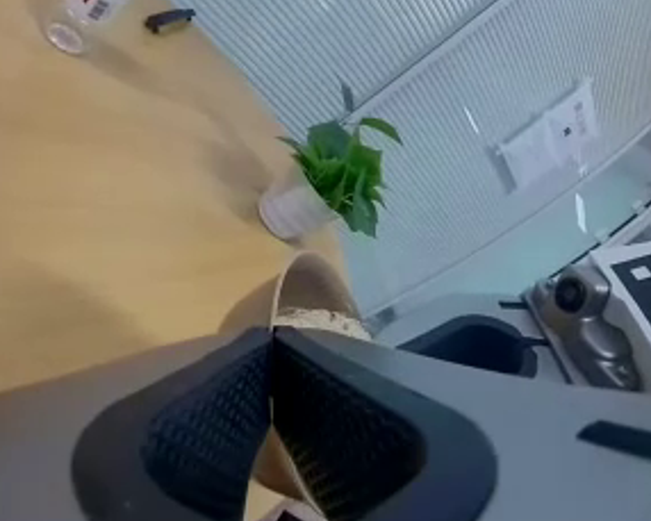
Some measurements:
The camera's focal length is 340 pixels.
Operator: Can you tell how far pixel [583, 85] is from the camera?
a. 21 inches
b. 11 inches
c. 69 inches
d. 38 inches
Robot: d
Operator: distance camera pixel [404, 224]
a. 78 inches
b. 50 inches
Robot: b
Operator: How far off is pixel [435, 194] from whoever took this picture?
a. 160 inches
b. 87 inches
c. 47 inches
Robot: c
Operator: How far apart are pixel [5, 167] and pixel [583, 85] in real space, point to point?
a. 95 inches
b. 58 inches
Robot: b
Operator: Order pixel [419, 176] and pixel [5, 167] by distance to the camera: which is closest?
a. pixel [5, 167]
b. pixel [419, 176]
Robot: a
Operator: What's the distance from my viewpoint to pixel [237, 37]?
a. 29 inches
b. 51 inches
c. 16 inches
d. 9 inches
Robot: a
